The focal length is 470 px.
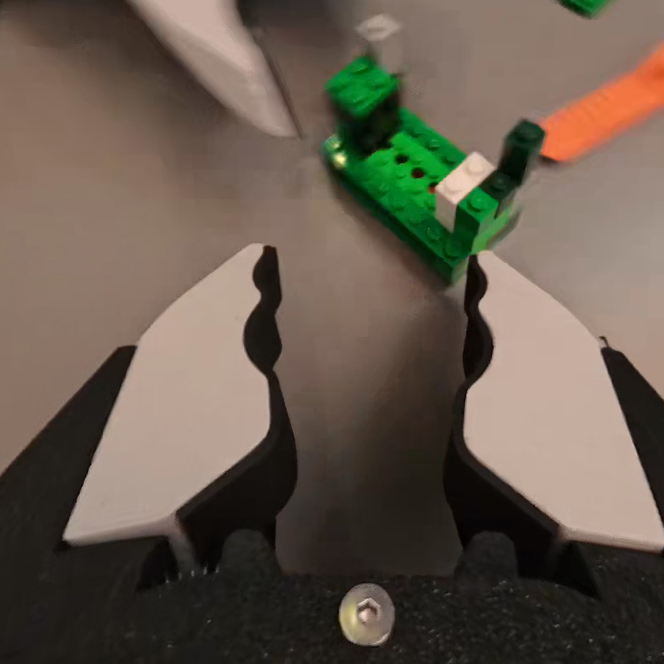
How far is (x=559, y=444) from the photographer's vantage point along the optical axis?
0.072m

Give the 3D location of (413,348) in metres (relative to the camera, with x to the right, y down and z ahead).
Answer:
(0.027, 0.005, 0.152)

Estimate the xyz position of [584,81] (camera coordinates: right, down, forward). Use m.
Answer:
(0.098, -0.097, 0.166)

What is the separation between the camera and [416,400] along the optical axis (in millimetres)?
148

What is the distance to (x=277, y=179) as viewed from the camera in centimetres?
17.8

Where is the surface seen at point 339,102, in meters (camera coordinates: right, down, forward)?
(0.003, -0.069, 0.135)

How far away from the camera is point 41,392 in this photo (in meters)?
0.171

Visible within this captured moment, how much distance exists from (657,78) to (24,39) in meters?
0.272

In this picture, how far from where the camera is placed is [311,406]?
0.504ft

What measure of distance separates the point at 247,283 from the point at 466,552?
0.073m

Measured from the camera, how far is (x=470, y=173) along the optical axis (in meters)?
0.120

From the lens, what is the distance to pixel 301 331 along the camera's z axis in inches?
6.33

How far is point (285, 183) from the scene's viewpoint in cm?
17.7

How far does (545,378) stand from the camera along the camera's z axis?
82 millimetres

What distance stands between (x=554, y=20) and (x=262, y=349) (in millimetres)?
185
